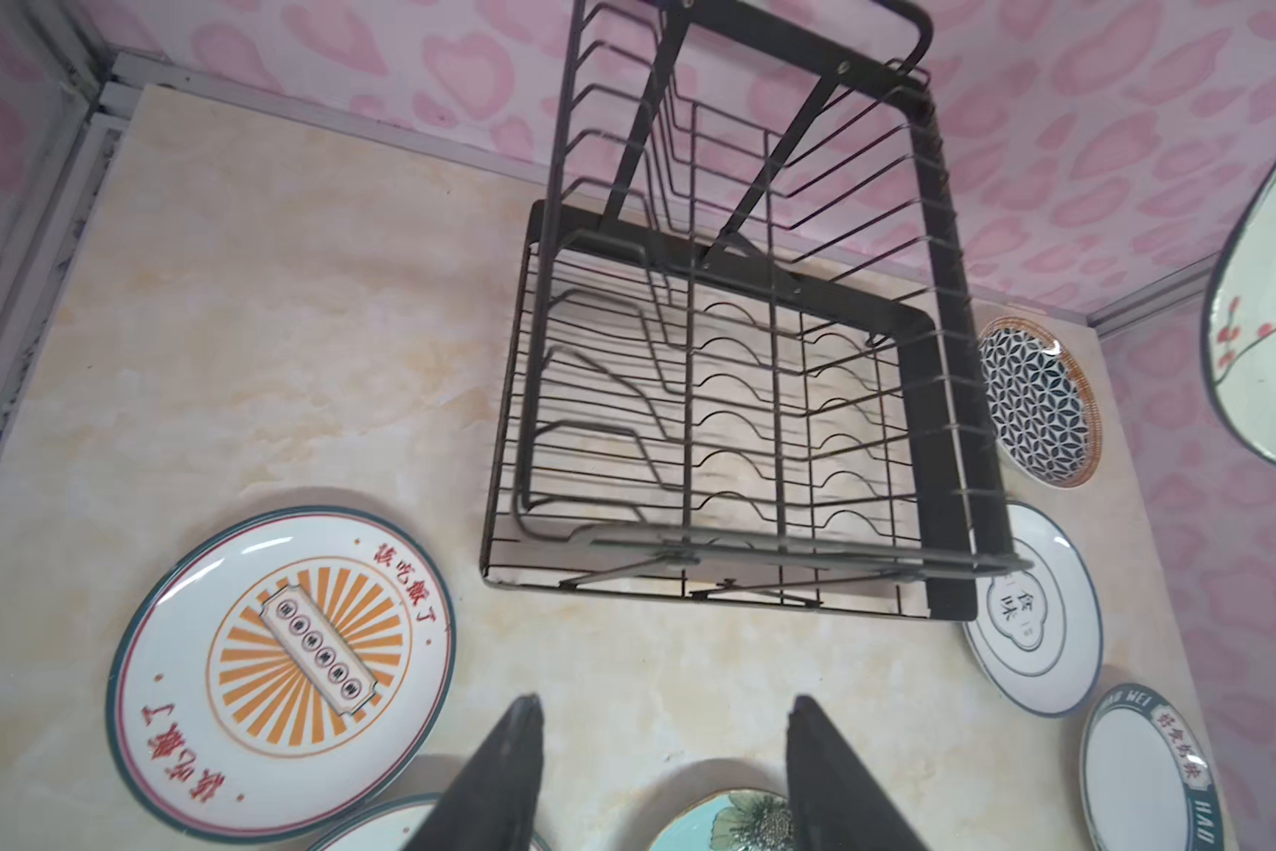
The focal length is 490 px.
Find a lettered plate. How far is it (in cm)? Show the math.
Location: (284, 661)
Edges: (195, 550), (365, 798)
Size in the image = √((365 − 195)² + (798 − 550)²) = 301 px
True size ≈ 17.6 cm
Depth = focal length × true size ÷ size in the image = 490 × 17.6 ÷ 301 = 28.7 cm
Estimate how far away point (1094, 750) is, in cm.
50.7
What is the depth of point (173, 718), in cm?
28.5
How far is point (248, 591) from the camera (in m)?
0.32
